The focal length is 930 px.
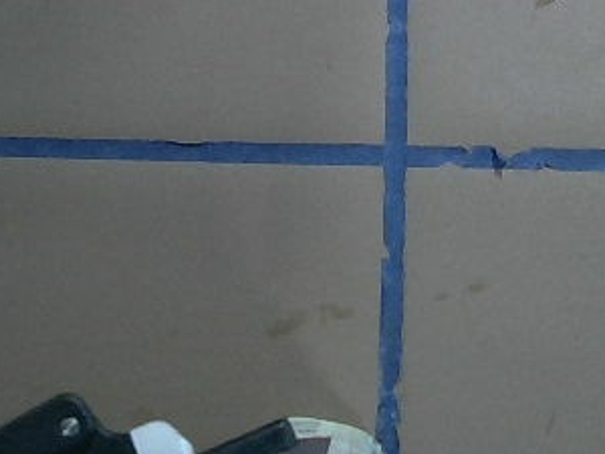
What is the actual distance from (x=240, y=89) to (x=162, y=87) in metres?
0.038

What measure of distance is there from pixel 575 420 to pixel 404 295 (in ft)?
0.281

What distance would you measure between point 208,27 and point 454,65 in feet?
0.381

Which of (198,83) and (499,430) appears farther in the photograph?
(198,83)

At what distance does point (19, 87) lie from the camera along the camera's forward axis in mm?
442

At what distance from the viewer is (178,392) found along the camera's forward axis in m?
0.415

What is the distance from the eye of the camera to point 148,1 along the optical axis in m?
0.445

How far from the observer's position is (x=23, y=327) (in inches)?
16.70

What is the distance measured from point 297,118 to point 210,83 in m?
0.045

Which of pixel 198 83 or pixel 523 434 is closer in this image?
pixel 523 434

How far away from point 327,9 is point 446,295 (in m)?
0.143

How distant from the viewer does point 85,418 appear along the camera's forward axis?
22.9 centimetres

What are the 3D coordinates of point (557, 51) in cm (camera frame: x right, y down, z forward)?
(11.4, -7.9, 42.7)

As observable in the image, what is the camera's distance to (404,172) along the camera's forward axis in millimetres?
424

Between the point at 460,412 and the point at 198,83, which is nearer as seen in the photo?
the point at 460,412

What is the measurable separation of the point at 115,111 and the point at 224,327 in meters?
0.115

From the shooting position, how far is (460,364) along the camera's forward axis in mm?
409

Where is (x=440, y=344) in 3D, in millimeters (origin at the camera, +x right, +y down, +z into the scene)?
(59, 50, 411)

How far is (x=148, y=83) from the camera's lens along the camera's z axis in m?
0.438

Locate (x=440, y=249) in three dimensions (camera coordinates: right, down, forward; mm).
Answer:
(60, 10, 417)

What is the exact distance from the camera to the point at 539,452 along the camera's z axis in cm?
40.2
